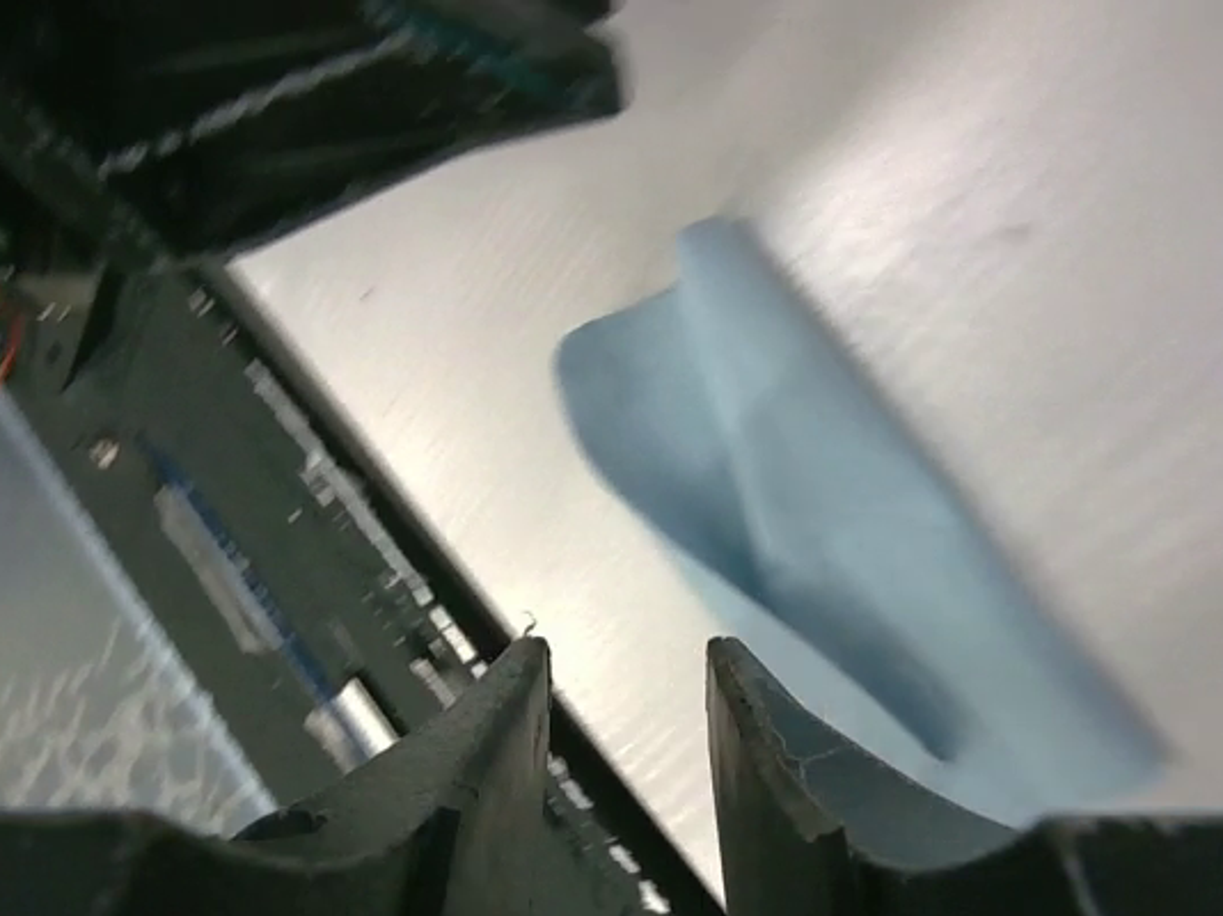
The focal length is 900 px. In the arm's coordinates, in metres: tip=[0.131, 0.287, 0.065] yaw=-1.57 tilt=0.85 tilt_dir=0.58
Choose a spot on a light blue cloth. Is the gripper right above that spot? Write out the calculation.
Light blue cloth: at (722, 413)
Spot straight below the gripper: (764, 585)
Error right in the picture ~ -0.011 m
Error up in the picture ~ 0.037 m
Picture right, in the arm's axes = (cos(yaw), sin(yaw)) = (cos(-1.57), sin(-1.57)) = (0.001, -1.000)
Picture up, in the arm's axes = (-sin(yaw), cos(yaw)) = (1.000, 0.001)
Move = error right * picture right + error up * picture up = -0.011 * (0.001, -1.000) + 0.037 * (1.000, 0.001) = (0.037, 0.011) m
Goal = tip + move = (0.131, 0.287) + (0.037, 0.011) = (0.168, 0.298) m
Length of the move = sqrt(0.037**2 + 0.011**2) = 0.039 m
Lined up (within 0.02 m)? 0.039 >= 0.02, so no
